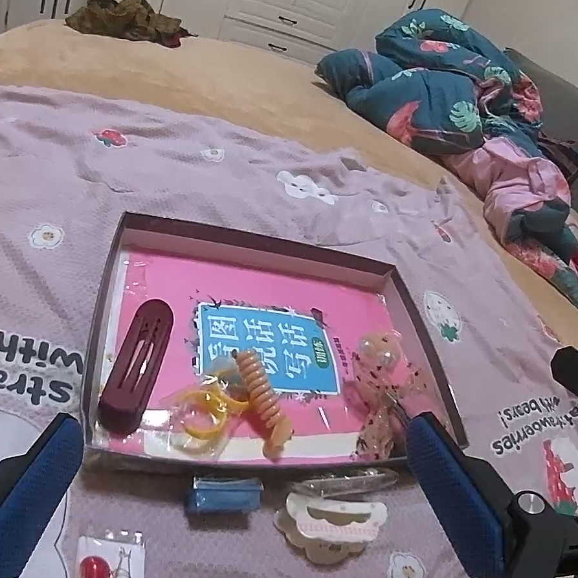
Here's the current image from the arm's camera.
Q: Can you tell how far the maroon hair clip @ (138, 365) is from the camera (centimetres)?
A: 28.3 centimetres
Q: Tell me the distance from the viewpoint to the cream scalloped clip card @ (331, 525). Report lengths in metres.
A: 0.230 metres
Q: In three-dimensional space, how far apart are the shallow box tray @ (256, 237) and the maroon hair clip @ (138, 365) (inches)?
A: 7.2 inches
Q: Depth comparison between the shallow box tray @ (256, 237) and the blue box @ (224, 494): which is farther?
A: The shallow box tray
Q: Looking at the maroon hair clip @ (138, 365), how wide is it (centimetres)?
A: 3.4 centimetres
